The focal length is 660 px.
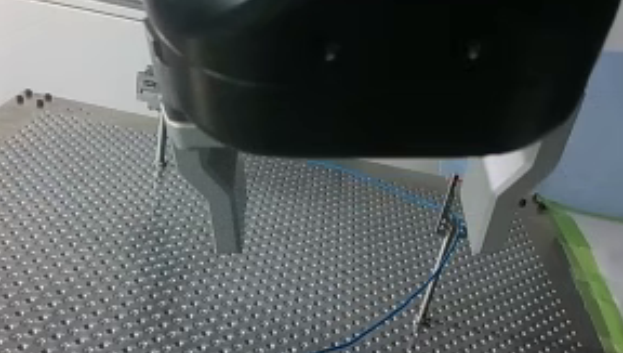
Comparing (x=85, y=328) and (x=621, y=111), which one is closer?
(x=85, y=328)

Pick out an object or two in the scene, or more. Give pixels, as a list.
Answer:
- blue cable (327, 349)

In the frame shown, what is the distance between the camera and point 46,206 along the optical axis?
2.404 feet

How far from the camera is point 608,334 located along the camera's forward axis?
71.8cm

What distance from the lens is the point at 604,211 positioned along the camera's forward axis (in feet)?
3.791

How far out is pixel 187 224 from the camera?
75.6 centimetres

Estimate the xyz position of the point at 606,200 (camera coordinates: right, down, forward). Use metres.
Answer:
(0.521, 0.043, 1.168)

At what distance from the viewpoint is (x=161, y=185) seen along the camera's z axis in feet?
2.727

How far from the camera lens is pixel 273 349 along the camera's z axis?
58.8 cm

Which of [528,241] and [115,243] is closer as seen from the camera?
[115,243]

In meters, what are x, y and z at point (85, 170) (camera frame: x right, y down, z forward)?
(-0.285, -0.008, 0.829)

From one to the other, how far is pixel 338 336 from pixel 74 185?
1.247ft

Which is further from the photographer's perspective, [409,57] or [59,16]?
[59,16]

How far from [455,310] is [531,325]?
0.084 metres

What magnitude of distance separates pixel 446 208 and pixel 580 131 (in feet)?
2.513

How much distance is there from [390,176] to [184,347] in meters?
0.509

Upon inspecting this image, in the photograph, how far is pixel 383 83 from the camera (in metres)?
0.087

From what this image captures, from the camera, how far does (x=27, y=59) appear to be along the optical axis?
1.470m
